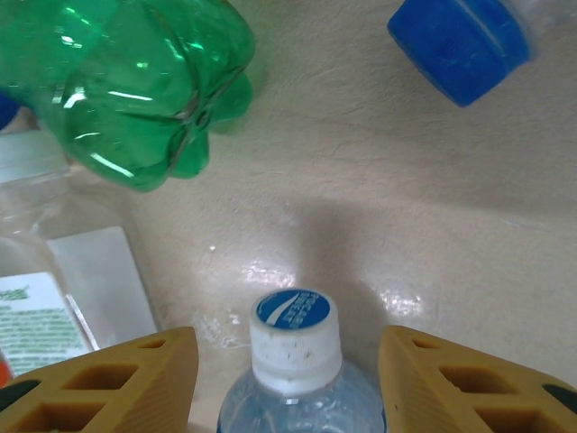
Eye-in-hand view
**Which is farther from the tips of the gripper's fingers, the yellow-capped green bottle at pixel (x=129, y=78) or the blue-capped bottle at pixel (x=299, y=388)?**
the yellow-capped green bottle

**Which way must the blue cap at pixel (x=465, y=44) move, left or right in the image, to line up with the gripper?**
left

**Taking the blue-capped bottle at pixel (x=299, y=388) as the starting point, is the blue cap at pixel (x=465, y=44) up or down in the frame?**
up

